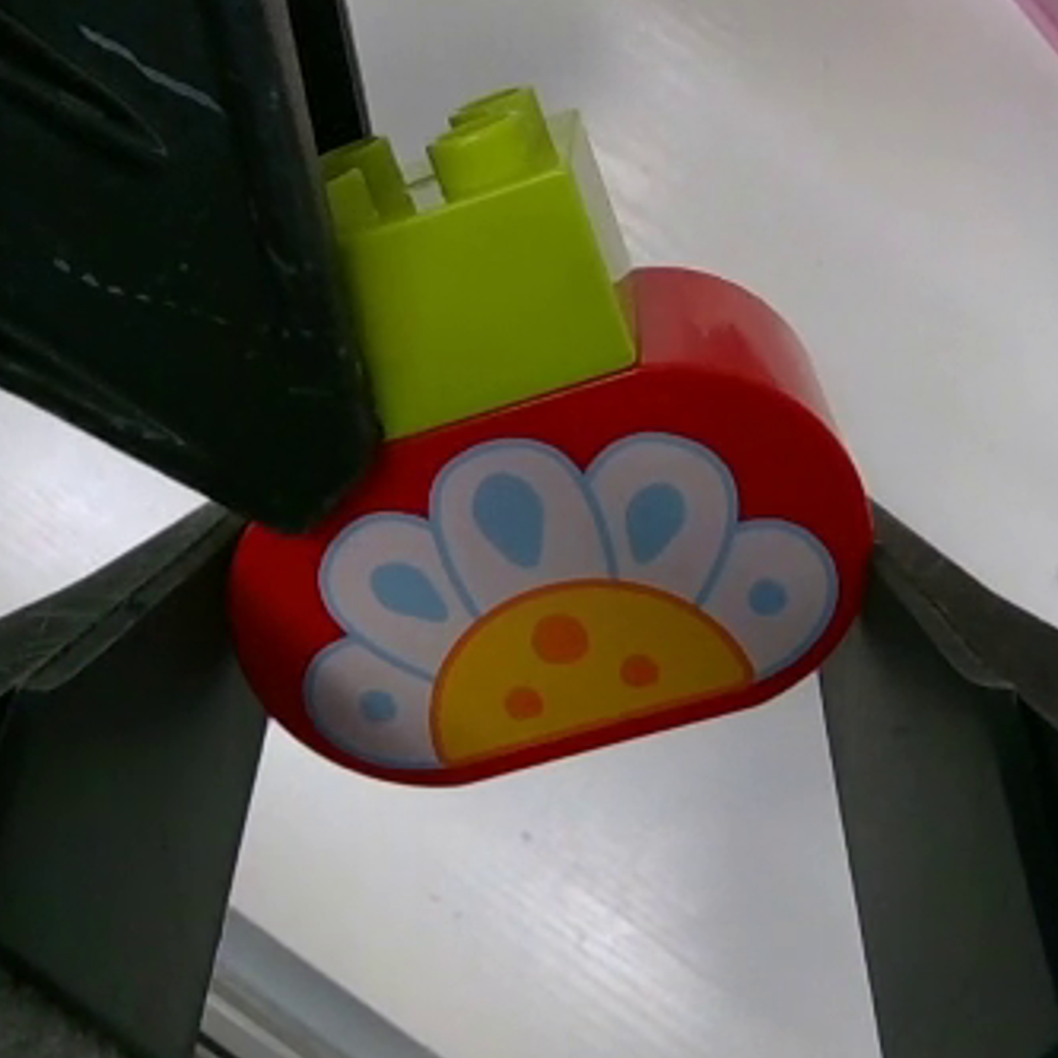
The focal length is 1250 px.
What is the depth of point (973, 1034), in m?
0.08
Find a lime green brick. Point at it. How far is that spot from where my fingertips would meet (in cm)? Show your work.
Where the fingertips would meet: at (547, 513), depth ≈ 14.9 cm
Lime green brick: at (487, 258), depth ≈ 10.9 cm
Ahead = object depth - fingertip depth = 10.9 - 14.9 = -4.0 cm
Right of the fingertips ≈ -0.4 cm
Down from the fingertips ≈ -2.7 cm
Distance = sqrt(ahead^2 + right^2 + down^2) = sqrt((-4.0)^2 + (-0.4)^2 + (-2.7)^2) = 4.8 cm
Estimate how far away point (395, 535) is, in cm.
11.7
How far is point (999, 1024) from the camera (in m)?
0.08
